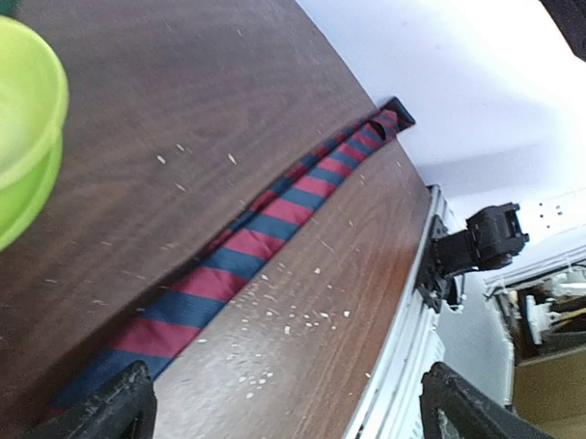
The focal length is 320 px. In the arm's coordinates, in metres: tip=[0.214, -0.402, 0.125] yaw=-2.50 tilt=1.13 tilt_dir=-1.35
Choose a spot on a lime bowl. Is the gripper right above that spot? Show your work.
Lime bowl: pixel (18, 91)
Spot straight below the gripper: (162, 380)
Error right in the image: about -0.138 m
Error up in the image: about 0.126 m
Image right, in the arm's axes = (cos(yaw), sin(yaw)) = (cos(-2.50), sin(-2.50)) = (-0.801, -0.598)
Image up, in the arm's axes = (-sin(yaw), cos(yaw)) = (0.598, -0.801)
Move = error right * image right + error up * image up = -0.138 * (-0.801, -0.598) + 0.126 * (0.598, -0.801) = (0.186, -0.018) m
Goal = tip + move = (0.214, -0.402) + (0.186, -0.018) = (0.400, -0.420) m
Distance to move = sqrt(0.186^2 + (-0.018)^2) = 0.187 m
Lined up (within 0.02 m)? 0.187 >= 0.02, so no
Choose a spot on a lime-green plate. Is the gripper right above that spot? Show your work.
Lime-green plate: pixel (8, 211)
Spot straight below the gripper: (162, 380)
Error right in the image: about -0.112 m
Error up in the image: about 0.065 m
Image right, in the arm's axes = (cos(yaw), sin(yaw)) = (cos(-2.50), sin(-2.50)) = (-0.801, -0.598)
Image up, in the arm's axes = (-sin(yaw), cos(yaw)) = (0.598, -0.801)
Move = error right * image right + error up * image up = -0.112 * (-0.801, -0.598) + 0.065 * (0.598, -0.801) = (0.129, 0.015) m
Goal = tip + move = (0.214, -0.402) + (0.129, 0.015) = (0.343, -0.387) m
Distance to move = sqrt(0.129^2 + 0.015^2) = 0.130 m
Lined up (within 0.02 m)? 0.130 >= 0.02, so no
